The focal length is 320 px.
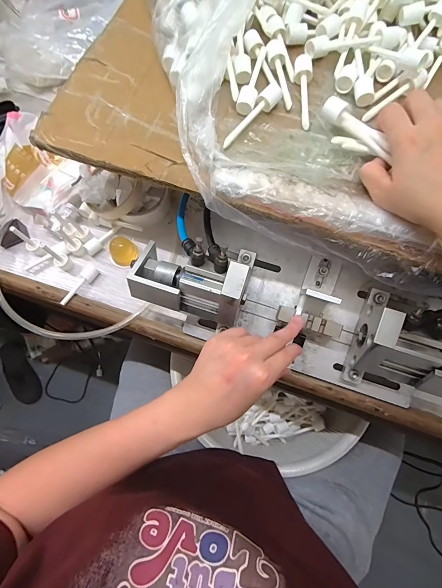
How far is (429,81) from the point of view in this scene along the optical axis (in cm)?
34.8

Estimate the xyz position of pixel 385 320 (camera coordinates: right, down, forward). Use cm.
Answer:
(15.8, 2.6, 30.5)

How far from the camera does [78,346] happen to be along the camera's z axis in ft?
3.61

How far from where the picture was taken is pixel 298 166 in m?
0.30

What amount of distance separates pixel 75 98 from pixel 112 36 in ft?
0.32

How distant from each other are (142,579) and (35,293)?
1.185 feet

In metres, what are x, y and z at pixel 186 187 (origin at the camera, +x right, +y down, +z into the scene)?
(-0.034, -0.106, 0.316)

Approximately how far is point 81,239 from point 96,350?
758mm

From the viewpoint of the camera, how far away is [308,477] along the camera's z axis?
51.0 centimetres

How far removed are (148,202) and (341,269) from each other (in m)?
0.29

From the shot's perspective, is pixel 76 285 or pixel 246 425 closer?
pixel 76 285

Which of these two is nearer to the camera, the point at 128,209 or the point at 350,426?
the point at 128,209

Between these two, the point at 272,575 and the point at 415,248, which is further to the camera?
the point at 415,248

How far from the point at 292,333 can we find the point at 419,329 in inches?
4.82

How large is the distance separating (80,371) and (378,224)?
44.00 inches

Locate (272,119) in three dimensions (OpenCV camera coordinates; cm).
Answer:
(5.4, -18.3, 33.4)

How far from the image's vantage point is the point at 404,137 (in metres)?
0.26

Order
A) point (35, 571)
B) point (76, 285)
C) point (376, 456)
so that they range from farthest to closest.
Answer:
1. point (376, 456)
2. point (76, 285)
3. point (35, 571)

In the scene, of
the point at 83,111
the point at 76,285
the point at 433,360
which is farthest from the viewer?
the point at 76,285

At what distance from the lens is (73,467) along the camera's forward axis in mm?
284

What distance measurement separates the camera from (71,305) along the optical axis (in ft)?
1.41

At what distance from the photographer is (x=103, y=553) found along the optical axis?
0.20 meters

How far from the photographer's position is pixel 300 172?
0.30 meters
